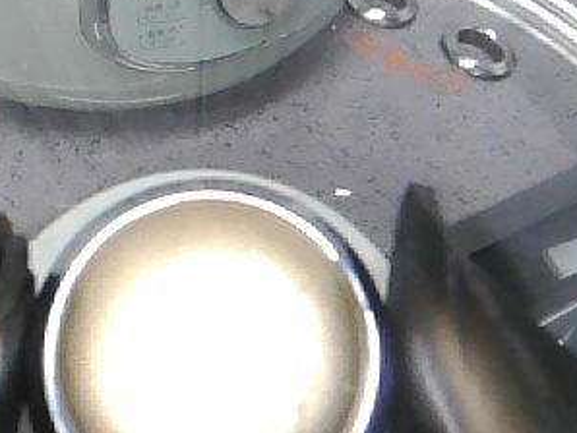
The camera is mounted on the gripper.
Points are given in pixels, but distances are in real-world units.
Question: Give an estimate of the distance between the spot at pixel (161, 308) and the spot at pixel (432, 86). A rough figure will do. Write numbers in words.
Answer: thirty-three centimetres

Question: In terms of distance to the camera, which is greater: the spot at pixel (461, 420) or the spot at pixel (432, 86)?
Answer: the spot at pixel (432, 86)

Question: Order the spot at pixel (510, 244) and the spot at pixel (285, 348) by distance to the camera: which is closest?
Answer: the spot at pixel (285, 348)

